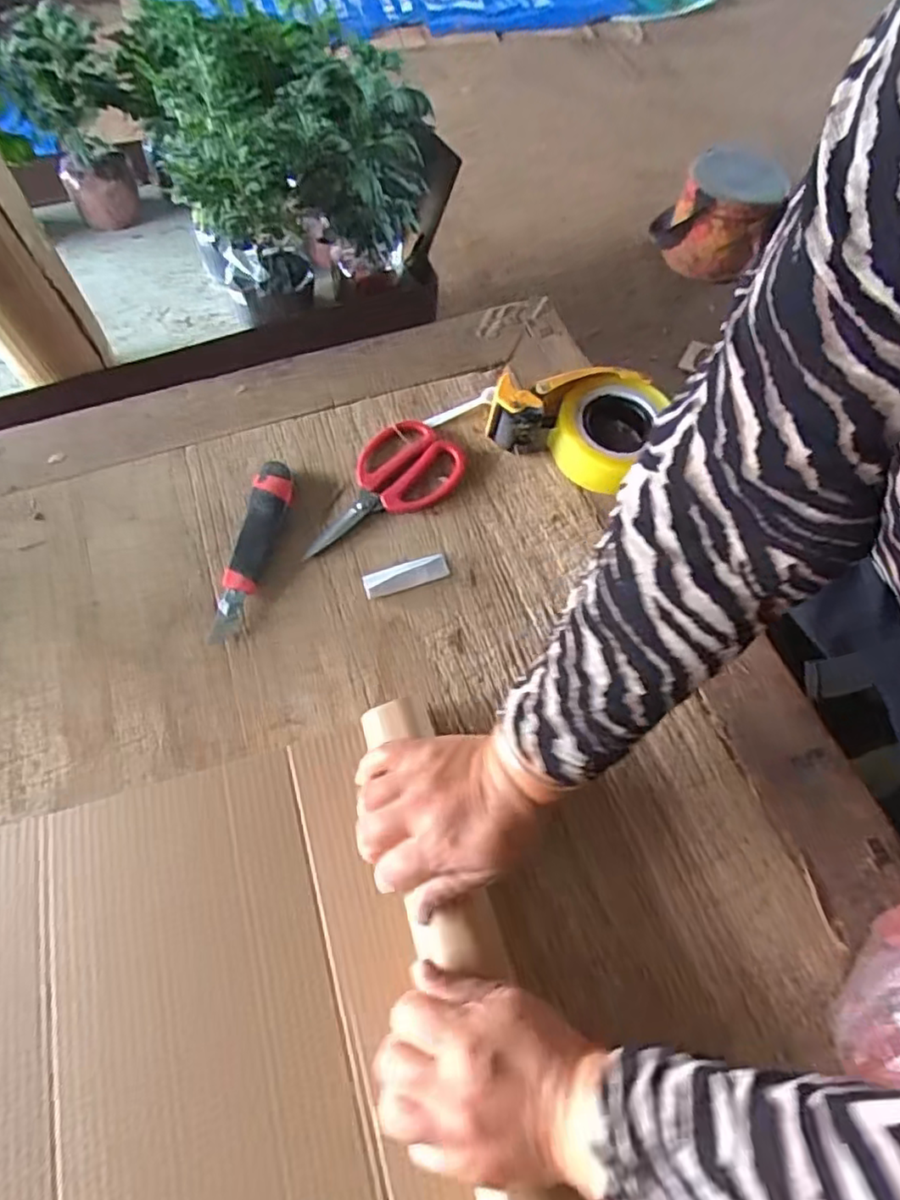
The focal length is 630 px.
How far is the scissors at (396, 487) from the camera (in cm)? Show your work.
Edge pixels: (313, 541), (465, 475)
Physical size across the view: about 16.2 cm
Size in the image = sqrt((465 - 313)^2 + (541 - 475)^2) = 166 px
Depth = focal length * physical size / size in the image = 630 * 16.2 / 166 = 61.5 cm
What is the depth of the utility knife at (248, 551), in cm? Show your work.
Edge pixels: (282, 463), (224, 639)
Physical size across the view: about 17.3 cm
Size in the image = sqrt((282 - 224)^2 + (639 - 463)^2) = 185 px
Depth = focal length * physical size / size in the image = 630 * 17.3 / 185 = 58.9 cm
